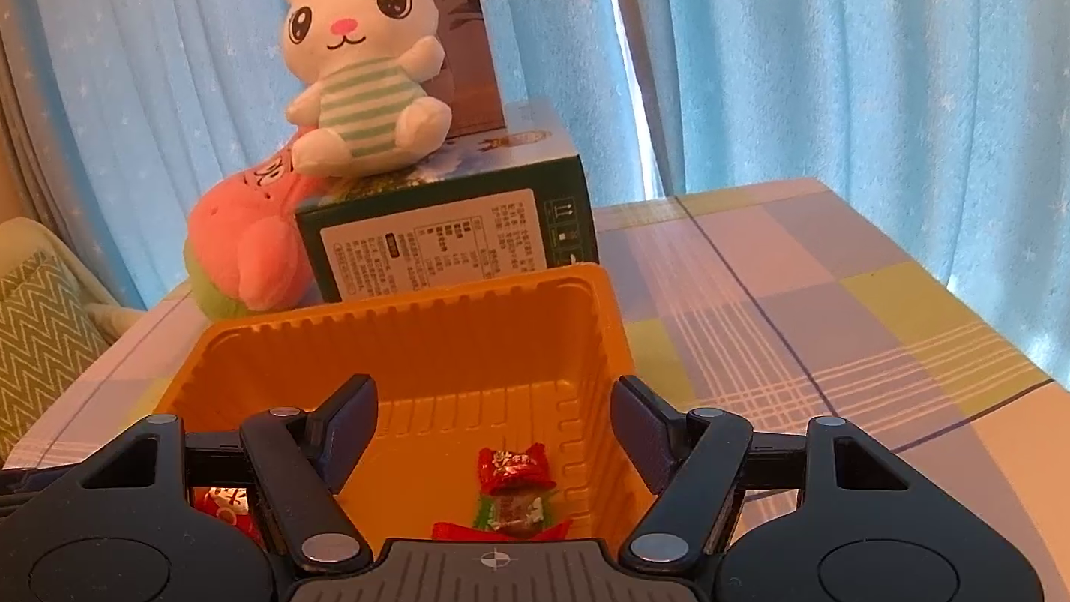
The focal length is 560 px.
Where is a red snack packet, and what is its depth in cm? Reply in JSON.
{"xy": [502, 468], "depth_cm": 26.9}
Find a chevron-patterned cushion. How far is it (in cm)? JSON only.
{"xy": [18, 343], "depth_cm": 79.2}
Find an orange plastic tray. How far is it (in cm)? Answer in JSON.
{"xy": [518, 360], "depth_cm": 33.5}
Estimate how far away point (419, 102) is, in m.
0.365
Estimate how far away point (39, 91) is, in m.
0.971
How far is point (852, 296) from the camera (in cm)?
35.0
